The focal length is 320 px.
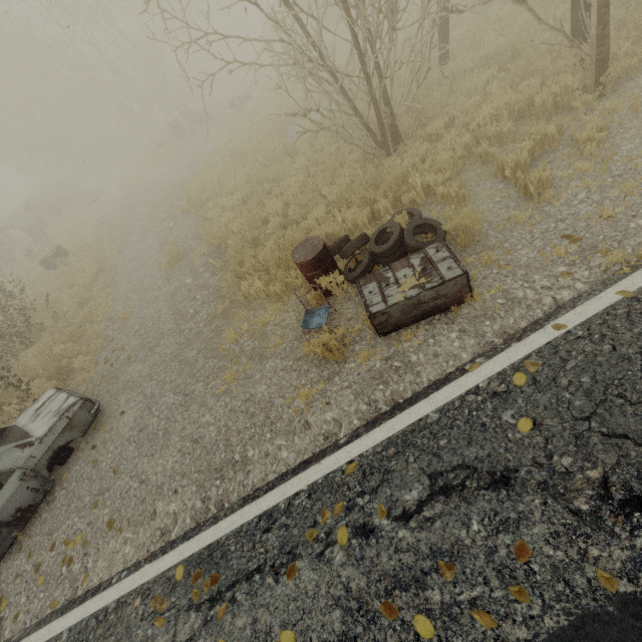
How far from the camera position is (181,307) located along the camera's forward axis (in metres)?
8.04

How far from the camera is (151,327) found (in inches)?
319

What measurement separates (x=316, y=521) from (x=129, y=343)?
6.97 m

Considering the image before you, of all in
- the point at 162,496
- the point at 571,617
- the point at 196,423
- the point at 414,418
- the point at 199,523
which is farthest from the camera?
the point at 196,423

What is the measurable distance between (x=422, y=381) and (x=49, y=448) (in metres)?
6.45

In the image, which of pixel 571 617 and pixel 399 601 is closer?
pixel 571 617

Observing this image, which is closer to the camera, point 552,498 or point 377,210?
point 552,498

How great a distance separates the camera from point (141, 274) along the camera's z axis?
34.8ft

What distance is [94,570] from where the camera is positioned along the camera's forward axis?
4266mm

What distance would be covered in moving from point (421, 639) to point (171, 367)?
568 cm

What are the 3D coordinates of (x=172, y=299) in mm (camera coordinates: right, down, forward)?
(-3959, -573, 8531)

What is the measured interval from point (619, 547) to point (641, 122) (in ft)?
18.8

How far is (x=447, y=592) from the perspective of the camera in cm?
247

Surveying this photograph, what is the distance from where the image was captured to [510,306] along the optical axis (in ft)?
12.7

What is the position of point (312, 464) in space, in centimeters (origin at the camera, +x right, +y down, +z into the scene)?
(-10, 165, 367)

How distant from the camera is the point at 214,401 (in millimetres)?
5215

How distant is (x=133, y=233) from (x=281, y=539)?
14.5 m

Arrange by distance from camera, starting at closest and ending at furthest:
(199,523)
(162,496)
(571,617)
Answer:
(571,617) < (199,523) < (162,496)

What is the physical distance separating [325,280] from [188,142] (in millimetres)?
21270

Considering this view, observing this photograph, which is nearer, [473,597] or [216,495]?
[473,597]

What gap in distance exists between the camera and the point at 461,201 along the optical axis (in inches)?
207

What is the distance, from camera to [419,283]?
4.07 metres
